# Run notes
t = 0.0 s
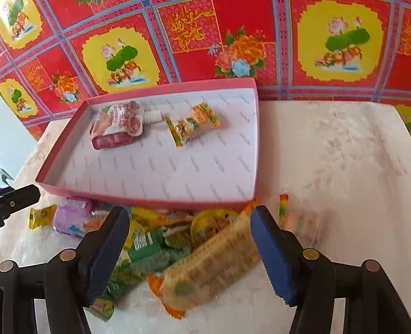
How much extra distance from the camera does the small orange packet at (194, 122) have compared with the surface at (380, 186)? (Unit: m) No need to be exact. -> 0.08 metres
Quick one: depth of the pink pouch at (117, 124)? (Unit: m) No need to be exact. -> 0.27 metres
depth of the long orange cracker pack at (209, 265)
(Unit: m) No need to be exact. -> 0.15 metres
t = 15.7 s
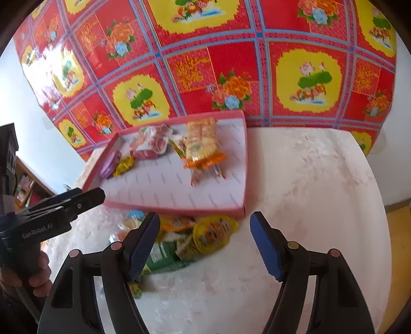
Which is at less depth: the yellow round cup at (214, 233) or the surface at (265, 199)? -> the yellow round cup at (214, 233)
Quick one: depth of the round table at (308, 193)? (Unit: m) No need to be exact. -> 0.16 metres
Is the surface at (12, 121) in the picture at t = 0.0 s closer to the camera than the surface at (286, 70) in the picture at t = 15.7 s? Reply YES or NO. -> NO
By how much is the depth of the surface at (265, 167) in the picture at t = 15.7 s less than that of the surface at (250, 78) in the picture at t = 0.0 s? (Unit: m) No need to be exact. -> 0.07 metres
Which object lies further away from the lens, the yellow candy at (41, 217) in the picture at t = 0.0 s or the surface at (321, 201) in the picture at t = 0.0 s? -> the yellow candy at (41, 217) in the picture at t = 0.0 s
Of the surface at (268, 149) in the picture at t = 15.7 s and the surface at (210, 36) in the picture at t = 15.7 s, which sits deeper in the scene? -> the surface at (268, 149) in the picture at t = 15.7 s
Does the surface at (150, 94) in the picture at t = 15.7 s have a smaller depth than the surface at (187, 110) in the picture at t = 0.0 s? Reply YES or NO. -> YES
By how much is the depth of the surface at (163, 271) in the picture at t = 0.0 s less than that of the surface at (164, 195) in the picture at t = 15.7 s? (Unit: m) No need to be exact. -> 0.06 metres
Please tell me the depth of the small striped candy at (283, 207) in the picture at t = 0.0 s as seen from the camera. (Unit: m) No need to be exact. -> 0.19 metres
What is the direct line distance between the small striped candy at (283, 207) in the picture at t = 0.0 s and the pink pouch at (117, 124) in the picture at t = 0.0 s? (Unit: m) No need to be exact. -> 0.22 metres
